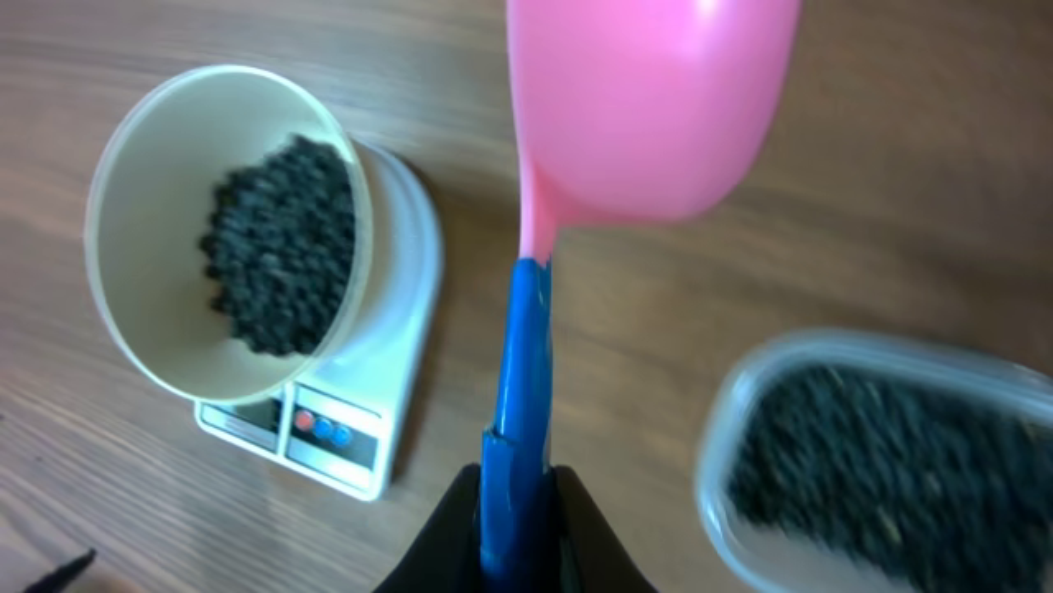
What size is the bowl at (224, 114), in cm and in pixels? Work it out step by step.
True size ≈ 16.7 cm
Edge pixels: (213, 402), (244, 66)
Size in the image = √((244 - 213)² + (402 - 66)²) = 337 px
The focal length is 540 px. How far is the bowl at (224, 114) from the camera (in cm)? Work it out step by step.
Depth = focal length · true size / size in the image = 540 · 16.7 / 337 = 26.8 cm
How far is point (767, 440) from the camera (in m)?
0.256
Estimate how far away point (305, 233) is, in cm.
30.0
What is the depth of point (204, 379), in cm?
28.2
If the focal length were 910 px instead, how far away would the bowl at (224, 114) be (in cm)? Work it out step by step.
Depth = focal length · true size / size in the image = 910 · 16.7 / 337 = 45.1 cm
